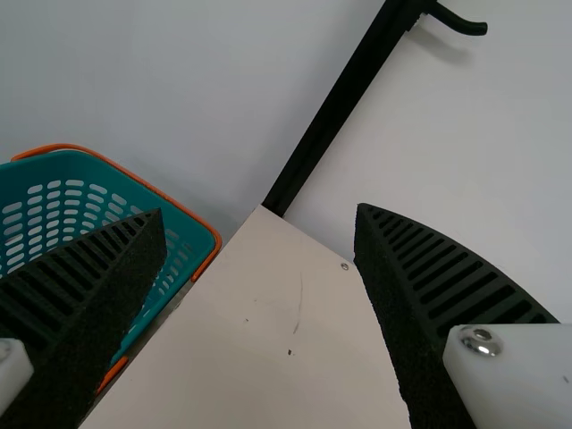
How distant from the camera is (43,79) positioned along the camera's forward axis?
648 millimetres

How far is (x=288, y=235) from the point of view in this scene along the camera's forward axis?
0.548m

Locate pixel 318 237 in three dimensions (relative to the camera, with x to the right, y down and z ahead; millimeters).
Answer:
(61, 53, 654)

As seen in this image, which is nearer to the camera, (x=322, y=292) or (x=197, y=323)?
(x=197, y=323)

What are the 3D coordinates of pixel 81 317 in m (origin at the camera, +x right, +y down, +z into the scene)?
(-0.048, 0.025, 0.080)

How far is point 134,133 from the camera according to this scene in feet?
2.142

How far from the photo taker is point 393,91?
51.8 cm

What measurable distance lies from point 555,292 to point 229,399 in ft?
1.894

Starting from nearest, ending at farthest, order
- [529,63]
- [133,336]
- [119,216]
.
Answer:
1. [133,336]
2. [529,63]
3. [119,216]

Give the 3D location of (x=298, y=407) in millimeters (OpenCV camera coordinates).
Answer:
(13, 200, 348)

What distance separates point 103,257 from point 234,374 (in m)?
0.283

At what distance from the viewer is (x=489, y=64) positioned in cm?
47.5

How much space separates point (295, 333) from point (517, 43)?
474 millimetres

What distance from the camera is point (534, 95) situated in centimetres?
47.7

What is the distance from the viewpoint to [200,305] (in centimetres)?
37.6

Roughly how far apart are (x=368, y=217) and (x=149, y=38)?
58.5 cm

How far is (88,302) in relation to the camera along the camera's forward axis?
8.3 cm

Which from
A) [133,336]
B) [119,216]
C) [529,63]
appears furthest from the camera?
[119,216]

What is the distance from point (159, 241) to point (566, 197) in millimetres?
612

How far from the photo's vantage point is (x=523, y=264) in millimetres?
581

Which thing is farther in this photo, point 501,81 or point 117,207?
point 117,207

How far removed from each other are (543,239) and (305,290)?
40.1 centimetres
